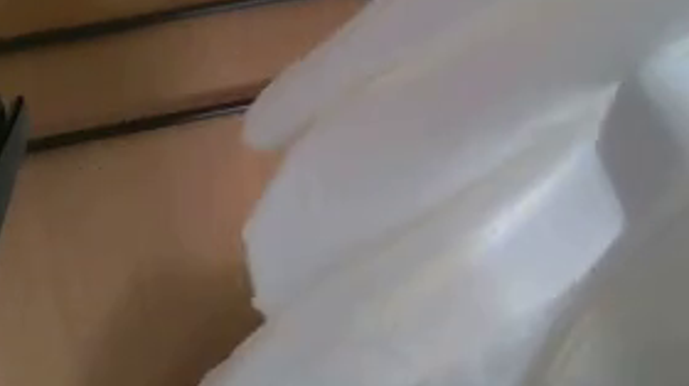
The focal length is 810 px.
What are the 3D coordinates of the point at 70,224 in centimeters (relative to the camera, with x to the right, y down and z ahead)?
(-41.5, 4.8, 118.2)

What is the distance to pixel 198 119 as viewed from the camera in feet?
4.047

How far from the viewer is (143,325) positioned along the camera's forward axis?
46.84 inches

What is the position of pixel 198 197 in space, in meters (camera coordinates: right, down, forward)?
(-0.227, 0.006, 1.223)

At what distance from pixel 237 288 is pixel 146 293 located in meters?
0.136

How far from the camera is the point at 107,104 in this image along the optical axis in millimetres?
1213

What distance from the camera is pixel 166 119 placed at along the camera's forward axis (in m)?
1.221

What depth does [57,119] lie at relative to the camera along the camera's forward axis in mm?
1195

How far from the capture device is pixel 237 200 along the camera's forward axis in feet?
4.041

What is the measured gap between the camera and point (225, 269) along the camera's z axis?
1216mm

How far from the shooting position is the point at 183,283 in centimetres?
120.5

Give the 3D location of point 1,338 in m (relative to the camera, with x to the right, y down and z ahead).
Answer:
(-0.504, 0.213, 1.146)

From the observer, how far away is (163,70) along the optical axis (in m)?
1.236
